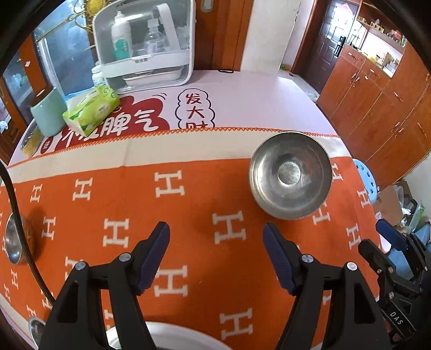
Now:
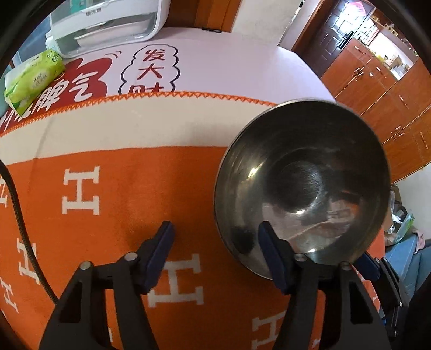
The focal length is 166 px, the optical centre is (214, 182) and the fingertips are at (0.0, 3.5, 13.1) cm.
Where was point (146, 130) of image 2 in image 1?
[205, 151]
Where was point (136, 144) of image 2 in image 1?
[201, 158]
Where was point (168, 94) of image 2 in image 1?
[212, 129]
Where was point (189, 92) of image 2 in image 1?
[224, 127]
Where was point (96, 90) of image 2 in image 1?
[160, 124]
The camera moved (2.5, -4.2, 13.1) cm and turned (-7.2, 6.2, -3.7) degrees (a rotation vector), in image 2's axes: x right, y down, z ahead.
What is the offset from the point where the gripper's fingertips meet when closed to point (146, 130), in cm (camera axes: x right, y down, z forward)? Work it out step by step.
In image 1: (205, 151)
Lens distortion: too large to triangulate
Estimated depth ≈ 14.9 cm
Right of the camera ≈ -6.8 cm
Down from the camera ≈ -5.2 cm
From the fingertips = (right, down, depth) - fingertips = (-6.8, -5.2, 14.9) - (0.0, 3.5, 13.1) = (-6.8, -8.7, 1.8) cm
Between the fingers? no
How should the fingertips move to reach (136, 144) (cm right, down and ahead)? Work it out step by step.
In image 1: (201, 158)
Lens distortion: too large to triangulate
Estimated depth ≈ 14.2 cm
Right of the camera ≈ -7.4 cm
Down from the camera ≈ -3.6 cm
From the fingertips = (right, down, depth) - fingertips = (-7.4, -3.6, 14.2) - (0.0, 3.5, 13.1) = (-7.4, -7.1, 1.1) cm
Between the fingers? no
